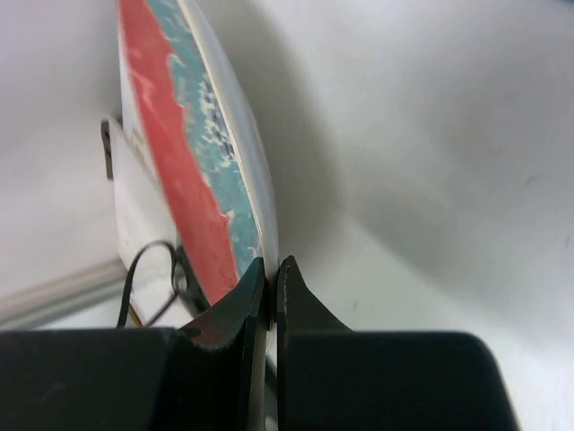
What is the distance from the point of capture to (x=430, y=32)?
11.3 centimetres

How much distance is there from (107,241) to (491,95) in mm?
616

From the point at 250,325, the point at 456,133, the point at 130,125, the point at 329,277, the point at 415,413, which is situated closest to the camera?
the point at 415,413

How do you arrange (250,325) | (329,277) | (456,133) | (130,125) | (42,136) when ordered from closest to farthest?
1. (250,325)
2. (456,133)
3. (329,277)
4. (130,125)
5. (42,136)

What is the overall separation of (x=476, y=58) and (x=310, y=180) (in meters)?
0.091

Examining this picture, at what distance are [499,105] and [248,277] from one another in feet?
0.305

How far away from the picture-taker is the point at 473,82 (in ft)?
0.351

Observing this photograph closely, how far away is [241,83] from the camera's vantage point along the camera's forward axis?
0.202 metres

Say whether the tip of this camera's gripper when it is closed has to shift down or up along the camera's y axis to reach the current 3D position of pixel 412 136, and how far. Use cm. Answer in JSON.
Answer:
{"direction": "up", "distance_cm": 4.9}

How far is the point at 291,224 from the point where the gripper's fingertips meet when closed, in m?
0.056

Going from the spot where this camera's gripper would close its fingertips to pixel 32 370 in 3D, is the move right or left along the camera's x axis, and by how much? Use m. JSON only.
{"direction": "left", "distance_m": 0.018}

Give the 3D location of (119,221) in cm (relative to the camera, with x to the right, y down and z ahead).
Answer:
(-26.4, 0.5, 55.2)

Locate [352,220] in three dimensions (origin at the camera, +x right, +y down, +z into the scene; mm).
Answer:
(30, 1, 164)

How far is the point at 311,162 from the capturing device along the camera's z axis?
175 mm

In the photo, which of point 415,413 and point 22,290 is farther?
point 22,290

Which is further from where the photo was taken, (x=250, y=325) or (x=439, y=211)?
(x=439, y=211)

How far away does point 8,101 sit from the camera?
0.363 metres

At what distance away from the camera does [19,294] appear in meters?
0.552

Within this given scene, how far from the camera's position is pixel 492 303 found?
12.2cm

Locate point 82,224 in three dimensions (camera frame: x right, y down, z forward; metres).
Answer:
(-0.315, 0.010, 0.536)

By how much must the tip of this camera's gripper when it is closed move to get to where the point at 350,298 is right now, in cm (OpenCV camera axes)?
(3.7, 2.2, 3.2)

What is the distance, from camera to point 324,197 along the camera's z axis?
0.175 meters

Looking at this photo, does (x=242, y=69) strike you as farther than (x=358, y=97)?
Yes

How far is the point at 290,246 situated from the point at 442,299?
0.313 ft

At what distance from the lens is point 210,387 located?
0.047 m

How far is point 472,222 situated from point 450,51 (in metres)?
0.055

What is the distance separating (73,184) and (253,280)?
1.522 ft
